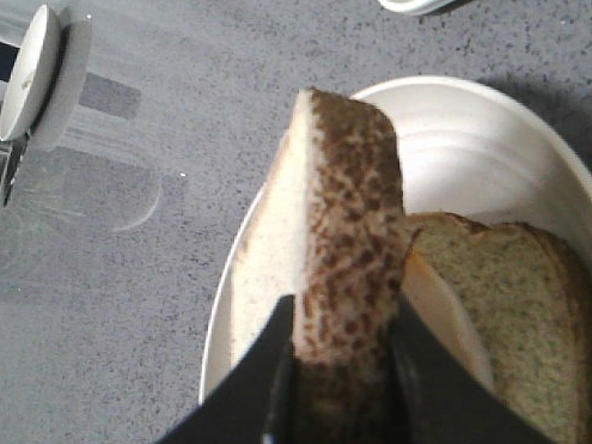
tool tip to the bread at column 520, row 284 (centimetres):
6
